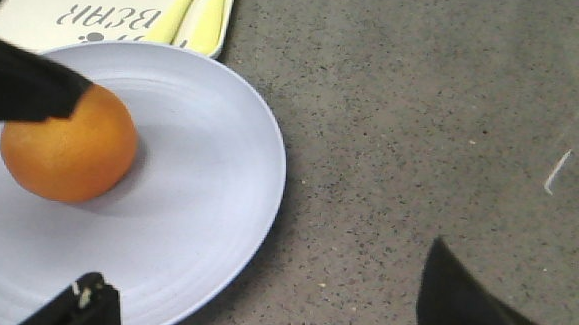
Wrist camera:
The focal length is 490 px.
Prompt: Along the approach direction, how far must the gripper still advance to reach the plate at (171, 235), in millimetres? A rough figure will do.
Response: 158

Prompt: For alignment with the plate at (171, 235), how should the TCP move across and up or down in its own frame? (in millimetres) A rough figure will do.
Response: left by 54, down by 67

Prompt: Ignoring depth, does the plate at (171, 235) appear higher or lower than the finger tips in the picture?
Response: higher

